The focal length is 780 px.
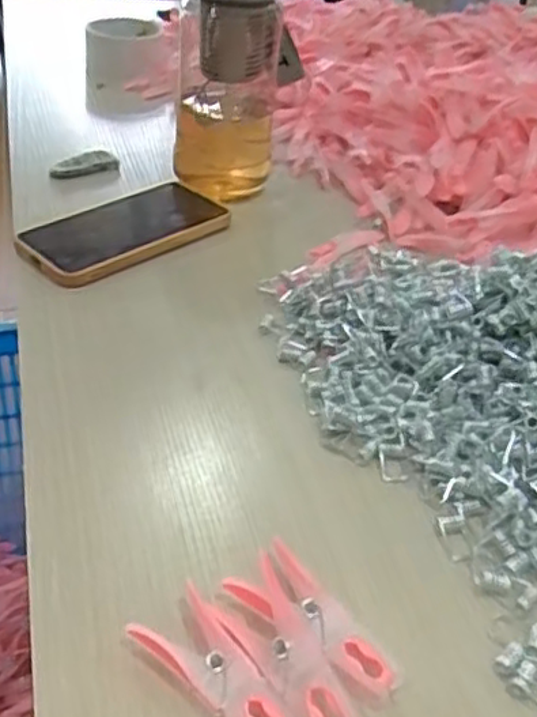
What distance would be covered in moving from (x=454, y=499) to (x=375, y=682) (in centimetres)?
11.3

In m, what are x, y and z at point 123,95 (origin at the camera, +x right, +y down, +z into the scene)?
(-0.156, -0.282, 0.818)

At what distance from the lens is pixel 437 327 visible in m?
0.470

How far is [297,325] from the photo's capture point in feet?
1.657

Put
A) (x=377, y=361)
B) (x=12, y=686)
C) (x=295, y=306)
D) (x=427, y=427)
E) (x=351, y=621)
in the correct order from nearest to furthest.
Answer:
(x=351, y=621), (x=427, y=427), (x=377, y=361), (x=295, y=306), (x=12, y=686)

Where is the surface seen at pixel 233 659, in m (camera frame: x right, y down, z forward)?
(-0.014, 0.118, 0.313)

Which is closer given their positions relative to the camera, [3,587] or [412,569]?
[412,569]

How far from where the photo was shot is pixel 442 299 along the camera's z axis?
0.484m

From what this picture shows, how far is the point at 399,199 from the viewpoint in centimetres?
64.8

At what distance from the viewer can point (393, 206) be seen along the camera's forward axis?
64.7 cm

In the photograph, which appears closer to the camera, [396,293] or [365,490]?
[365,490]

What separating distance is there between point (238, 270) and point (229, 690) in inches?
12.78

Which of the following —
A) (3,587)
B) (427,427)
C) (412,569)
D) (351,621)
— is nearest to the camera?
(351,621)

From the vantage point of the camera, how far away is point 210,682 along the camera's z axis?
306 millimetres

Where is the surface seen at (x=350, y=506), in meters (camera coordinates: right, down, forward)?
(0.041, 0.075, 0.401)

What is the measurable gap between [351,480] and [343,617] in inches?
3.48

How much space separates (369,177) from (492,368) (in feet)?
0.870

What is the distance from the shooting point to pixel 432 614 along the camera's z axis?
358mm

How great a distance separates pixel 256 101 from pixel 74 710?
1.574 ft

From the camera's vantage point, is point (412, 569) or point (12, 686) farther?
point (12, 686)

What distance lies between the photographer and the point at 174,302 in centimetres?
53.6

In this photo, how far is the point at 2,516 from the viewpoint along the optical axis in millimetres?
1205

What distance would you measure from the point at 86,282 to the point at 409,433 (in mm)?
245
